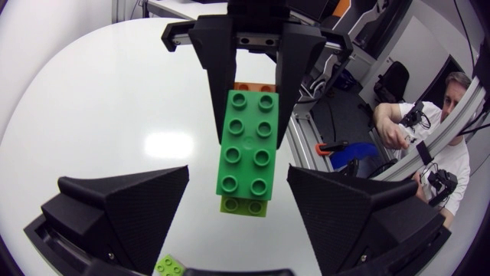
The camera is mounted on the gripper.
To carry something from the green brick at (249, 138) over to the lime-green brick at (169, 267), which direction in the camera image does the arm travel, left or right?
Left.

Putting the green brick at (249, 138) into the spot the lime-green brick at (169, 267) currently occupies means moving it which way in the image, left or right?
Left.

